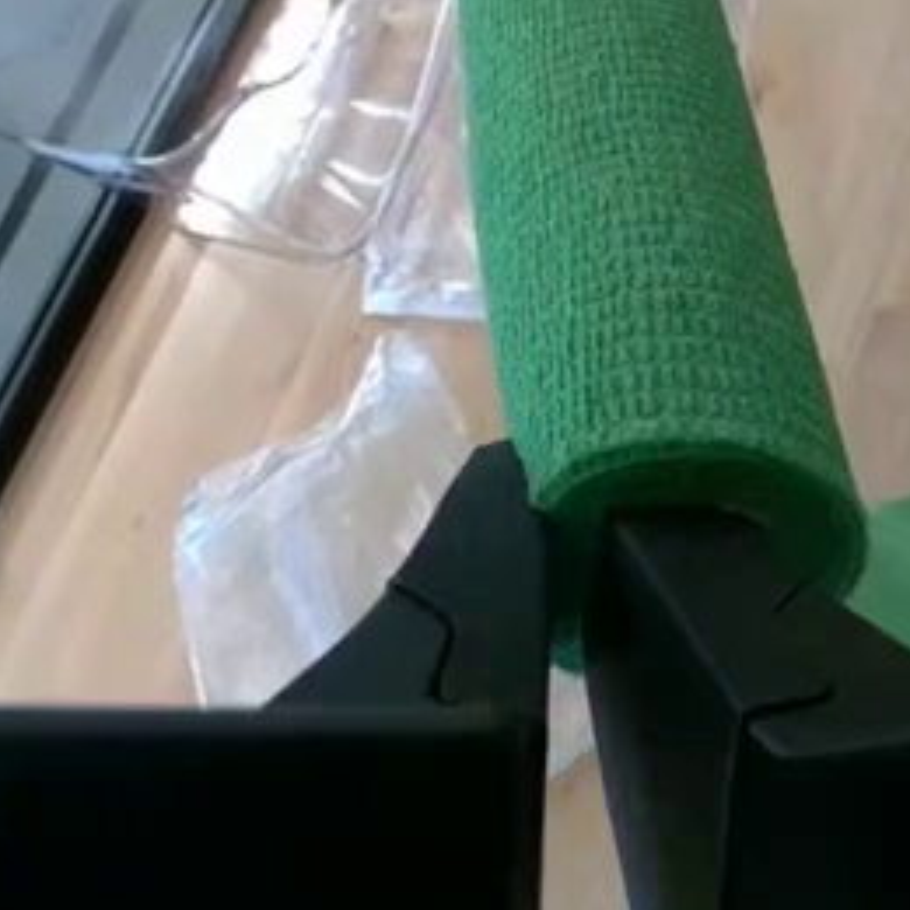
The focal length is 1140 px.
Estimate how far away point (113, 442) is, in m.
0.522
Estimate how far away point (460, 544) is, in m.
0.081
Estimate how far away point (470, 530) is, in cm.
8.4
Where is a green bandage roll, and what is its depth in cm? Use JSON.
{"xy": [649, 313], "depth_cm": 10.0}
